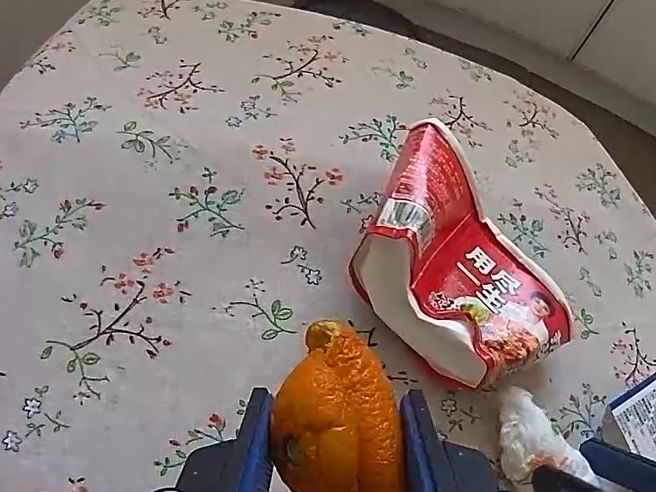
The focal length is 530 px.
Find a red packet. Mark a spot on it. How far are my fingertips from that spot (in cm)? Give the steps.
Where the fingertips would meet: pixel (341, 416), depth: about 13.1 cm
Red packet: pixel (458, 292), depth: about 25.9 cm
Forward = object depth - fingertip depth = 25.9 - 13.1 = 12.8 cm
Right of the fingertips: about 5.8 cm
Down from the fingertips: about -2.8 cm
Straight-line distance = sqrt(forward^2 + right^2 + down^2) = sqrt(12.8^2 + 5.8^2 + (-2.8)^2) = 14.3 cm
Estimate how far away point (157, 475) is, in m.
0.203
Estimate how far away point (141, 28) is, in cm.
34.0
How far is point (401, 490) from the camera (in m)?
0.100
